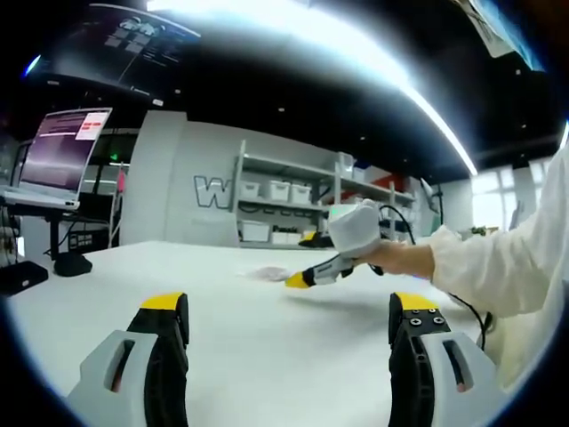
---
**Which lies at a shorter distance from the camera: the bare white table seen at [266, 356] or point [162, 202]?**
the bare white table seen at [266, 356]

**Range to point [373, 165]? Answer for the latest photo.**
about 452 centimeters

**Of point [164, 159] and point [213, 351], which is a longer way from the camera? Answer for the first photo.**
point [164, 159]

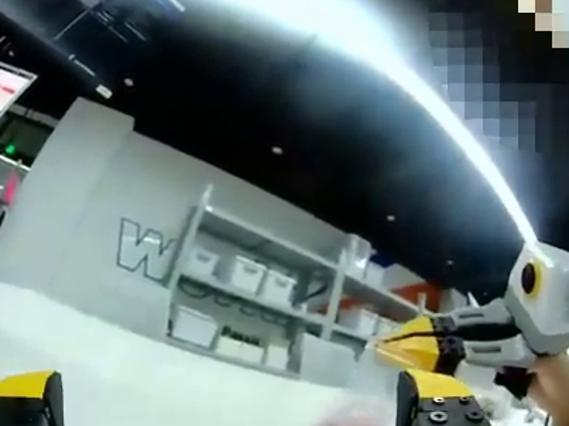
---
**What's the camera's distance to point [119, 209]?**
about 272 centimeters

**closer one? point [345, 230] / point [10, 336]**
point [10, 336]

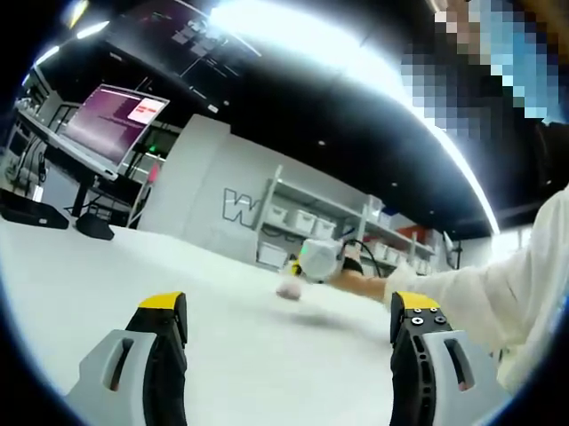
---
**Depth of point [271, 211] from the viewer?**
about 270 centimeters

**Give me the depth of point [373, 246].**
about 324 centimeters

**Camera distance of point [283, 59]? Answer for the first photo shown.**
about 173 centimeters

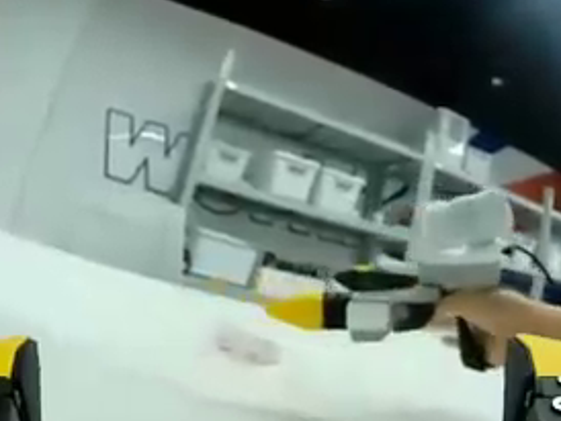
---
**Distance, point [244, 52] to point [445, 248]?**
about 329 centimeters

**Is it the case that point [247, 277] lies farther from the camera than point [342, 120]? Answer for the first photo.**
no

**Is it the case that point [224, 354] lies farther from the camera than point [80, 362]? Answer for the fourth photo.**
yes

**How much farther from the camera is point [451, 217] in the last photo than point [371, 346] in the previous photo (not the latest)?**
11 centimeters

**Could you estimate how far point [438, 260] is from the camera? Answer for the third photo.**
about 366 centimeters

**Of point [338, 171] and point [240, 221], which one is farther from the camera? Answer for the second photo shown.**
point [338, 171]

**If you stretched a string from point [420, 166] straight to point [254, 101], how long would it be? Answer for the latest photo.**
about 133 centimeters

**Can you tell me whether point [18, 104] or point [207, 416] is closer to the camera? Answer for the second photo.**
point [207, 416]

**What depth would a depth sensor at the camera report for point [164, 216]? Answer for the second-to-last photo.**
about 241 centimeters

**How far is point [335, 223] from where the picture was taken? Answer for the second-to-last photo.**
about 344 centimeters

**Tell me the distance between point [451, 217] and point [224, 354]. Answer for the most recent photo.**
about 29 centimeters

